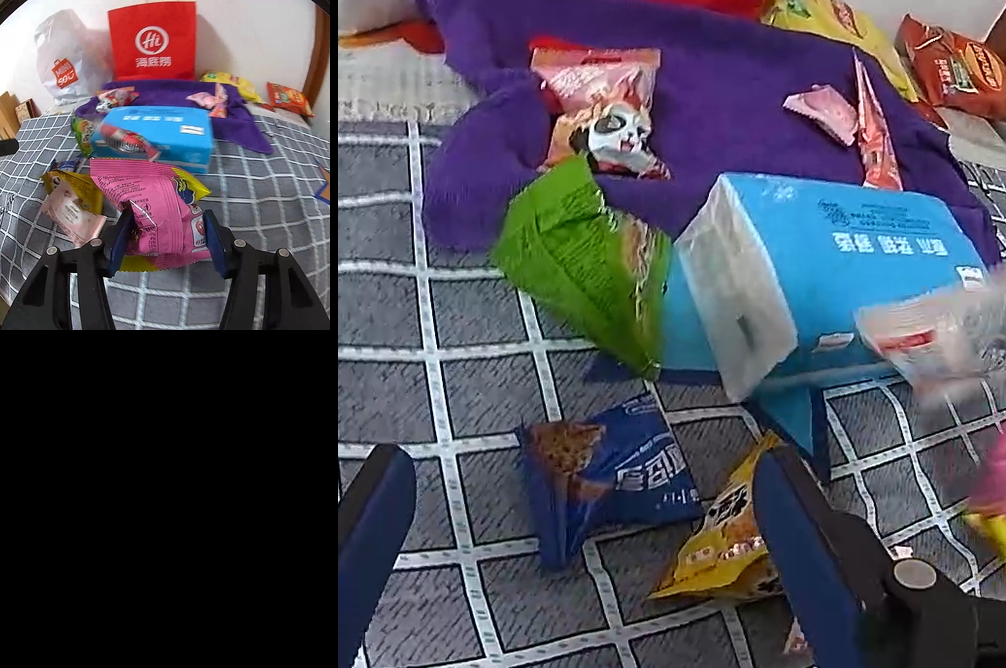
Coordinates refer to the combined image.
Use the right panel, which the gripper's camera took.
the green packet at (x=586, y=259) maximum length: 83 mm.
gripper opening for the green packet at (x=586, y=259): 53 mm.
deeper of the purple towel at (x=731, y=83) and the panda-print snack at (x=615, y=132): The purple towel.
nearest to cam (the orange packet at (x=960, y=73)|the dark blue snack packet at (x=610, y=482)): The dark blue snack packet.
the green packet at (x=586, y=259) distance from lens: 232 mm.
